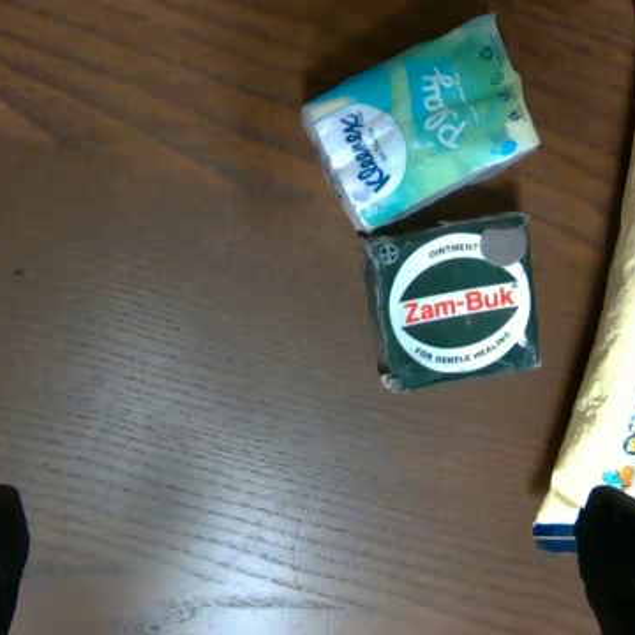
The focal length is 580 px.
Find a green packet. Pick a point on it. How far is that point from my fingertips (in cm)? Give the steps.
Where the fingertips would meet: pixel (292, 521), depth ≈ 9.5 cm
Green packet: pixel (420, 126), depth ≈ 20.3 cm
Forward = object depth - fingertip depth = 20.3 - 9.5 = 10.8 cm
Right of the fingertips ≈ 4.5 cm
Down from the fingertips ≈ -10.2 cm
Distance = √(forward² + right² + down²) = √(10.8² + 4.5² + (-10.2)²) = 15.5 cm
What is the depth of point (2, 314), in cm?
24.4
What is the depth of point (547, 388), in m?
0.259
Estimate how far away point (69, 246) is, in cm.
23.9
